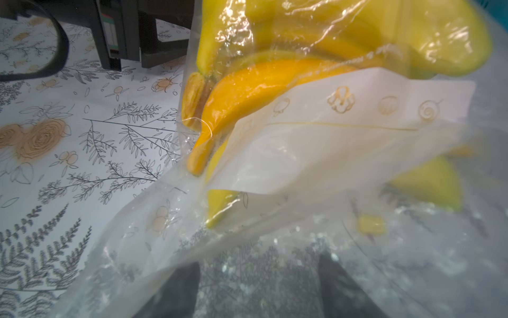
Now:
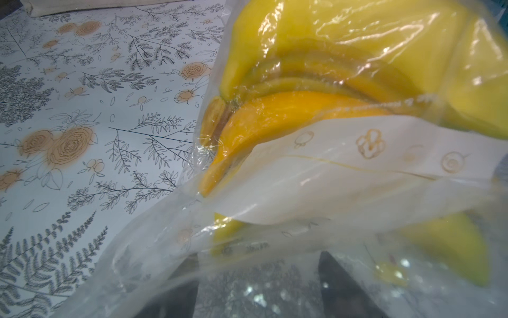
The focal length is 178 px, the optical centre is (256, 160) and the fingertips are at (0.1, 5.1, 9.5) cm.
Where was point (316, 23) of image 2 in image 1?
out of view
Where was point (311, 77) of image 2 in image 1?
[282, 46]
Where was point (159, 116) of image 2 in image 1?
[136, 105]
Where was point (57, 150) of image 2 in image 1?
[28, 144]
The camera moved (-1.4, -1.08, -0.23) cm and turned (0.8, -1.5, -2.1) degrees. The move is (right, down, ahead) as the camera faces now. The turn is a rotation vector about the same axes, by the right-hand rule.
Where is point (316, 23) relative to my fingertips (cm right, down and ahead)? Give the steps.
Match in image 1: out of view, so can't triangulate
Depth by eye ≈ 10.4 cm
Right of the camera ≈ 3.5 cm
Down from the camera ≈ -7.5 cm
Offset = (right, down, depth) - fingertips = (3.5, -7.5, 10.4) - (0.1, 5.1, 9.5) = (3.4, -12.6, 0.9) cm
Would closing now pinch that exact spot? no
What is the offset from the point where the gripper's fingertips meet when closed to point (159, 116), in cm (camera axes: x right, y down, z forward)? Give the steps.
Match in image 1: (136, 105)
Lens distortion: small
Without the rotation = (136, 105) rotated by (-0.8, 1.5, 2.1) degrees = (145, 104)
Disparity in x = 145 - 159 = -14 px
Pixels from centre = 145 - 256 = -111 px
Depth = (focal length * move right - pixels from centre * move ahead) / disparity = (178 * (-1.4) - (-111) * (-0.23)) / (-14) = (-249.2 - 25.53) / (-14) = -274.73 / (-14) = 19.6 cm
Right of the camera ≈ -10.6 cm
Down from the camera ≈ -4.5 cm
Offset = (right, down, depth) - fingertips = (-10.6, -4.5, 19.6) - (0.1, 5.1, 9.5) = (-10.7, -9.6, 10.1) cm
Would closing now pinch that exact spot? no
